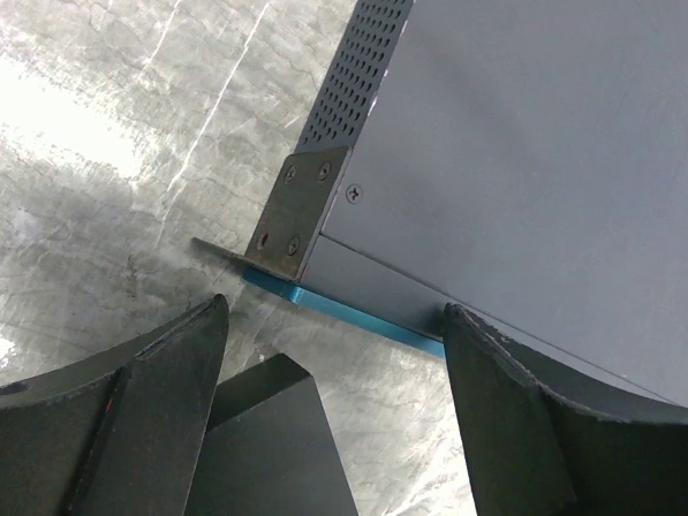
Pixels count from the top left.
Of the slab seen at x=538, y=174 and point x=323, y=251, which one is farther from the camera?

The slab seen at x=538, y=174 is deeper.

depth from camera for point x=118, y=488
Report lengths in cm.

Estimated at 8.3 centimetres.

Depth difference? point x=612, y=159 vs. point x=39, y=9. Report lengths in cm.

Close to 7.0 centimetres.

How far is point x=557, y=448 located from the slab seen at x=538, y=174 (cm)?

Roughly 12.5 centimetres in a straight line.

